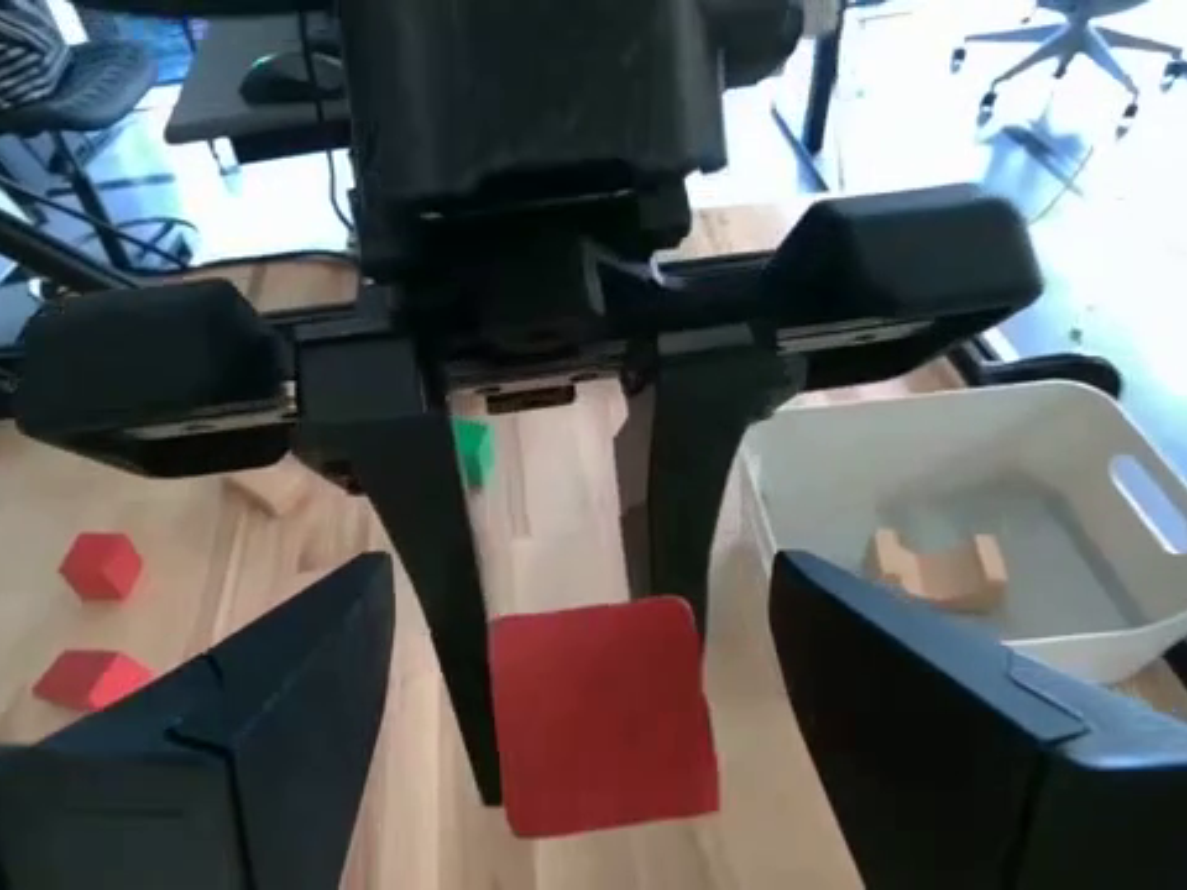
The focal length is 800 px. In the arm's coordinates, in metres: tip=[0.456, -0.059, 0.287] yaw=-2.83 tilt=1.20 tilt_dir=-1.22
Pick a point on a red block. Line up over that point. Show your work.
Red block: pixel (602, 705)
Where the gripper would land: (597, 673)
Error right in the picture ≈ 0.000 m
Error up in the picture ≈ -0.002 m
Picture right, in the arm's axes = (cos(yaw), sin(yaw)) = (cos(-2.83), sin(-2.83)) = (-0.952, -0.307)
Picture up, in the arm's axes = (-sin(yaw), cos(yaw)) = (0.307, -0.952)
Move = error right × picture right + error up × picture up = 0.000 × (-0.952, -0.307) + (-0.002) × (0.307, -0.952) = (-0.001, 0.002) m
Goal = tip + move = (0.456, -0.059) + (-0.001, 0.002) = (0.455, -0.057) m
Distance to move = √((-0.001)² + 0.002²) = 0.002 m
Lined up before moving (within 0.02 m)? 0.002 < 0.02, so yes
